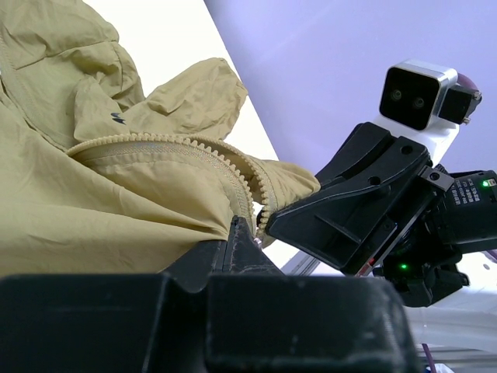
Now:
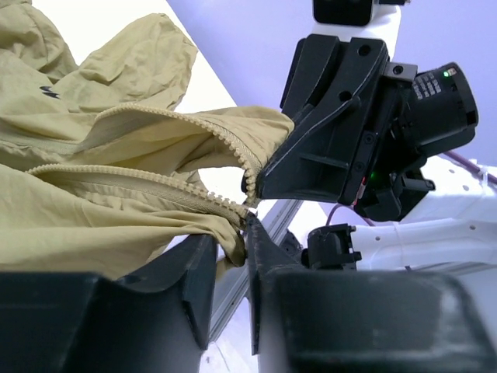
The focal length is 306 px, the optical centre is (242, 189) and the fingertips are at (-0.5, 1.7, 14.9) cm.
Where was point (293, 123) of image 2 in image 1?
[320, 187]
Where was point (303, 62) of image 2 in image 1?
[352, 142]
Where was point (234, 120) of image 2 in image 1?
[273, 167]
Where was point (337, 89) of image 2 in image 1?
[370, 173]
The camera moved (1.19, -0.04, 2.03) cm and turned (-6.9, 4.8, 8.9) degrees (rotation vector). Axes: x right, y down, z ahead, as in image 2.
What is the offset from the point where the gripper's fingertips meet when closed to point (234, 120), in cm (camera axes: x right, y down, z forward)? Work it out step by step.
Match in image 1: (273, 167)
Lens distortion: small
Without the rotation = (273, 167) rotated by (6.9, -4.8, -8.9) degrees = (241, 127)
Parallax in x = 241 - 234 = 7 px, too small to triangulate
Depth by eye ≈ 15.9 cm
Right of the camera = (x - centre x) · depth / focal length = (234 - 242) · 15.9 / 306 = -0.4 cm
Down from the camera = (y - centre y) · depth / focal length = (120 - 189) · 15.9 / 306 = -3.6 cm
Offset = (right, down, depth) - fingertips = (-0.4, -3.6, 15.9) - (-0.5, 1.7, 14.9) = (0.1, -5.3, 1.0) cm
Would closing now pinch that exact spot? no
